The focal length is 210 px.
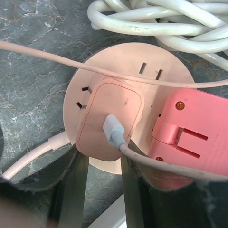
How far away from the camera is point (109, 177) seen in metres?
0.194

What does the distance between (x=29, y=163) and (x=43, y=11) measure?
12.4cm

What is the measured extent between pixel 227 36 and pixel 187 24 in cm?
2.5

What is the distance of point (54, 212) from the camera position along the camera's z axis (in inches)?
2.19

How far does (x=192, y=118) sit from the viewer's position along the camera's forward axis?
12.9cm

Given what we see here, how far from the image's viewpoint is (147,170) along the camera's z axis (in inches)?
3.34

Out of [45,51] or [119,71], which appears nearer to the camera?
[119,71]

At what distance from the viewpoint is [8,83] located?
0.157 meters

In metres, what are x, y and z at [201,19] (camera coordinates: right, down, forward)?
(0.054, -0.058, 0.129)

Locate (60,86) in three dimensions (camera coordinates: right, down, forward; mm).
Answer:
(-44, -23, 167)

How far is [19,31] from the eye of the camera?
15.2cm

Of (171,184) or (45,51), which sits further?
(45,51)

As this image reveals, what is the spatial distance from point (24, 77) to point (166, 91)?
10.9cm

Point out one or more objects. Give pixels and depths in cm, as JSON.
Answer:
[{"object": "pale pink charger plug", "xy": [110, 114], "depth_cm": 11.6}, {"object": "round pale pink socket", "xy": [124, 56], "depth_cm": 13.8}]

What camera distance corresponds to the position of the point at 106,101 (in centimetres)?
11.5

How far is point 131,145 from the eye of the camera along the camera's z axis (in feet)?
0.390

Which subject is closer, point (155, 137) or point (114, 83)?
point (114, 83)

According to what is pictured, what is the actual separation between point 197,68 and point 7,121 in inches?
6.84
